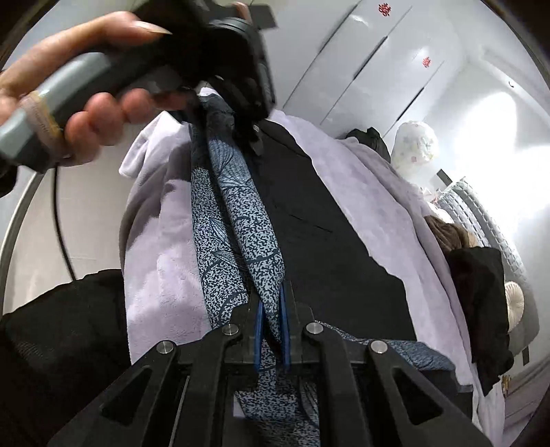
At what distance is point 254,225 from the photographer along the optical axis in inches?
4.84

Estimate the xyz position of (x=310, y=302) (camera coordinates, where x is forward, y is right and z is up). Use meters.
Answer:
(0.141, 0.028, -0.047)

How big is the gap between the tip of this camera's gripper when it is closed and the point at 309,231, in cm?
7.6

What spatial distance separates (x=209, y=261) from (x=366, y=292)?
141mm

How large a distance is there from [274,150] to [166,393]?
10.36 inches

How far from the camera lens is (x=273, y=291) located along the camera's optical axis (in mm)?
104

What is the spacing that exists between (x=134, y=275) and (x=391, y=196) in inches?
21.91

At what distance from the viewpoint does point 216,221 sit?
5.07 inches

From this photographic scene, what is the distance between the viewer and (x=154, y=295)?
0.344 ft

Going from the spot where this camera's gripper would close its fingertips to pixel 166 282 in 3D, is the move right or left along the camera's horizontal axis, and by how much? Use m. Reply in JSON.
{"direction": "left", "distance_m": 0.060}

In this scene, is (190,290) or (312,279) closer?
(190,290)

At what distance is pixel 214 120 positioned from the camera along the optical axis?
164 mm

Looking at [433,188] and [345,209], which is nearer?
[345,209]

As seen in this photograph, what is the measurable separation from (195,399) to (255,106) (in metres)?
0.17

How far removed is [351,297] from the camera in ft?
0.52

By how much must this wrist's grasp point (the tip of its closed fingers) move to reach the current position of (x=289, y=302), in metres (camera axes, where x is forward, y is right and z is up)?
(-0.035, 0.008, 0.005)

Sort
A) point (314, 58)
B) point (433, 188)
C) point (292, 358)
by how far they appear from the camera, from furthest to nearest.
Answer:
1. point (433, 188)
2. point (314, 58)
3. point (292, 358)

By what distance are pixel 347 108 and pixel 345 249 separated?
5.199 feet

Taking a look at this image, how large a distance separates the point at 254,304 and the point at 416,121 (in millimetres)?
2121

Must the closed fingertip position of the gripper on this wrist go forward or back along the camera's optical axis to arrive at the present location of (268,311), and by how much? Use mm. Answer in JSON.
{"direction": "back", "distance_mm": 31}

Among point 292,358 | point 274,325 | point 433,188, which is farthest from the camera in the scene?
point 433,188

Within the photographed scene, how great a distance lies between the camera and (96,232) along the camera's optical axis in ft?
2.40

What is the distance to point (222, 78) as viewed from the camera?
0.12m

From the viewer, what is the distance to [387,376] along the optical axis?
0.05 m

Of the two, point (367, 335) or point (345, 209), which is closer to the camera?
point (367, 335)

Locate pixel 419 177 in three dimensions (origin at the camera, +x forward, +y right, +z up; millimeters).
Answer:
(1597, 1423, 535)

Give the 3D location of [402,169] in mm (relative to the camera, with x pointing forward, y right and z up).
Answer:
(1635, 1237, 607)
